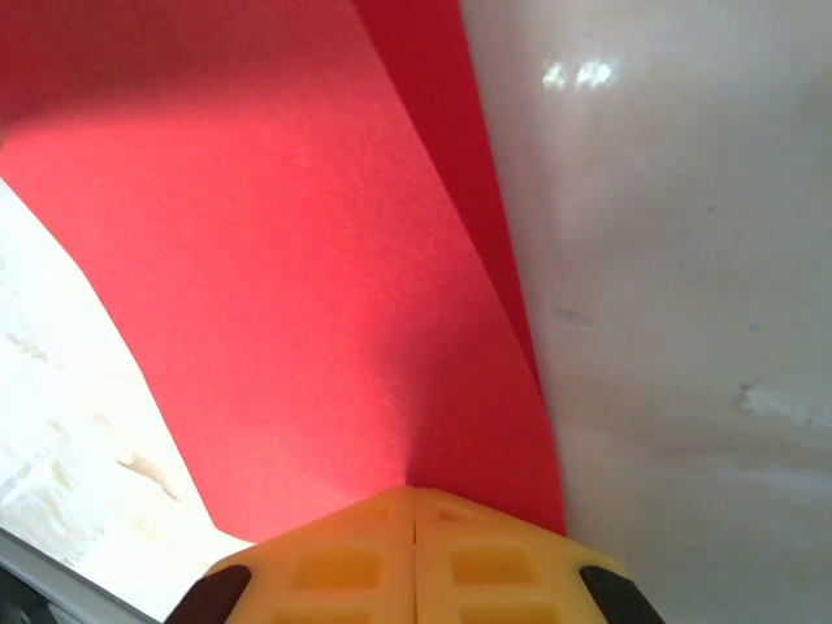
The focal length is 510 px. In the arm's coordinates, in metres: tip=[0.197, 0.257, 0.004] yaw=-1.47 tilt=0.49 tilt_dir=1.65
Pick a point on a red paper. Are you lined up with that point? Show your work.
Red paper: at (221, 155)
Spot straight below the gripper: (419, 510)
Offset right in the picture: about -0.032 m
Offset up in the picture: about 0.062 m
Picture right, in the arm's axes = (cos(yaw), sin(yaw)) = (cos(-1.47), sin(-1.47)) = (0.101, -0.995)
Picture up, in the arm's axes = (-sin(yaw), cos(yaw)) = (0.995, 0.101)
Move = offset right * picture right + offset up * picture up = -0.032 * (0.101, -0.995) + 0.062 * (0.995, 0.101) = (0.058, 0.038) m
Goal = tip + move = (0.197, 0.257) + (0.058, 0.038) = (0.255, 0.295) m
Distance to move = sqrt(0.058^2 + 0.038^2) = 0.069 m
Lined up (within 0.02 m)? 0.069 >= 0.02, so no
